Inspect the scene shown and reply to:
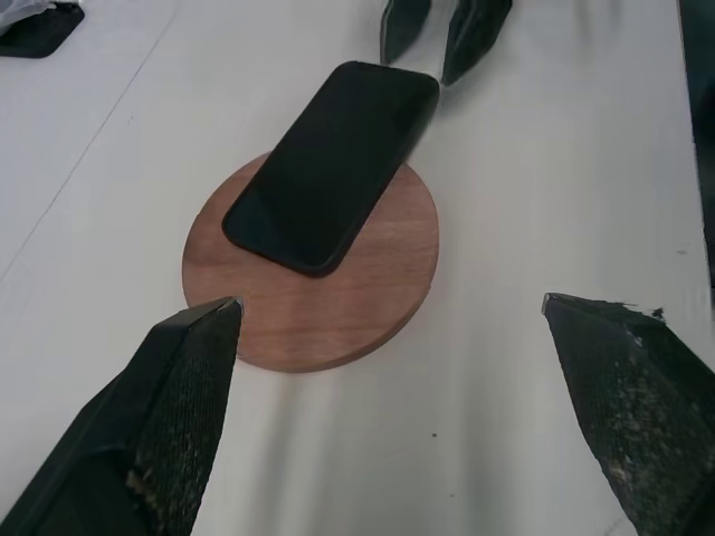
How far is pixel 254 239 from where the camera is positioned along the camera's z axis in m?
0.237

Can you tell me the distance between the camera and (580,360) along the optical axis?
0.284 feet

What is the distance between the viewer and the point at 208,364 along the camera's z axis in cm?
8.2

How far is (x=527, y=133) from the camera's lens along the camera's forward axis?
25.5cm

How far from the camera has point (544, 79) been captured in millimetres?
272

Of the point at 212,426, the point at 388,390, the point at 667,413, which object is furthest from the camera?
the point at 388,390

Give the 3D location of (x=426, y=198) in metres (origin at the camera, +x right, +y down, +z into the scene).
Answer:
(0.036, -0.038, 0.235)

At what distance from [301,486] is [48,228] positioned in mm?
249

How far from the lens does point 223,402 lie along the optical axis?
0.092 meters

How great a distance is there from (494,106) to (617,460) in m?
0.235

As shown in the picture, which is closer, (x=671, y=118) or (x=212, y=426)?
(x=212, y=426)

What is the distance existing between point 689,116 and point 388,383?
0.726 feet

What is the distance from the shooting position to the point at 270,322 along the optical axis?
0.217 m

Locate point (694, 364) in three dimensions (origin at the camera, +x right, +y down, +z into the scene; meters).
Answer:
(0.048, 0.014, 0.064)

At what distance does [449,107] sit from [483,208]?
0.077 meters

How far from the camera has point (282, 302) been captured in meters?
0.221

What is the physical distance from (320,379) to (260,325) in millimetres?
39

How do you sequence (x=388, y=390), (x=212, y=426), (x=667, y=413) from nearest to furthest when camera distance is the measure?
(x=667, y=413) → (x=212, y=426) → (x=388, y=390)

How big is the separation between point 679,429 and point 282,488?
0.562ft

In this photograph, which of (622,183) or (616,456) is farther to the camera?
(622,183)

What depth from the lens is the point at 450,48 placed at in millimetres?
249

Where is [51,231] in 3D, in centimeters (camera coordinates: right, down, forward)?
(-20.8, -2.7, 29.9)

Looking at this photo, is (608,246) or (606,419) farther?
(608,246)
